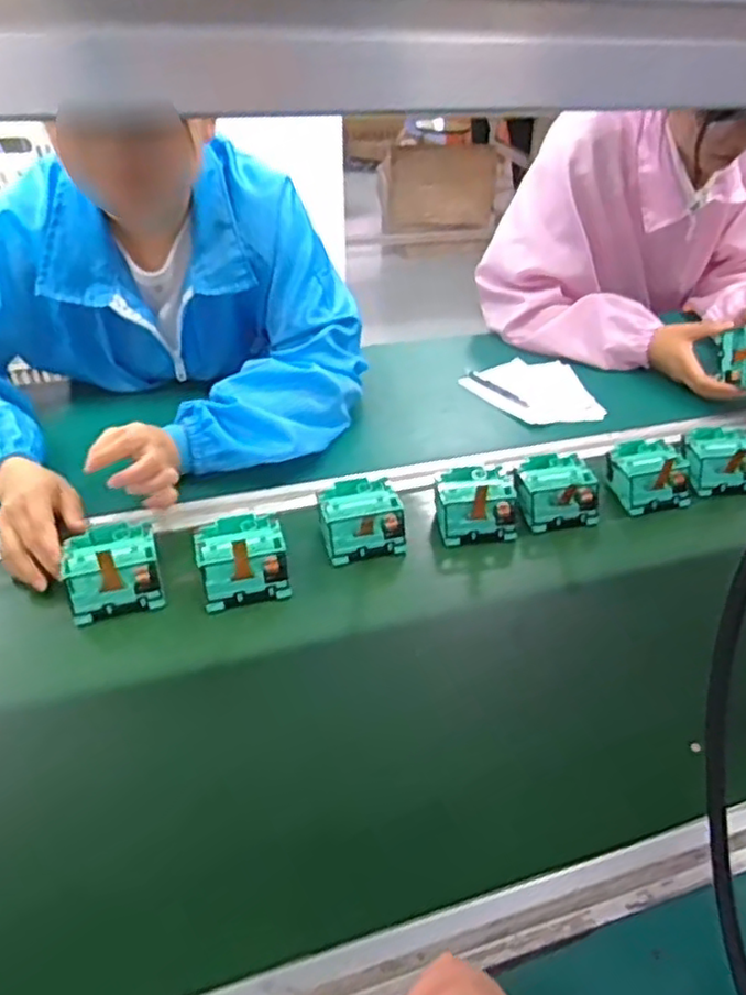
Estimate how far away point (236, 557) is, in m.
0.636
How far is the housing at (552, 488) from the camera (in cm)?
74.5
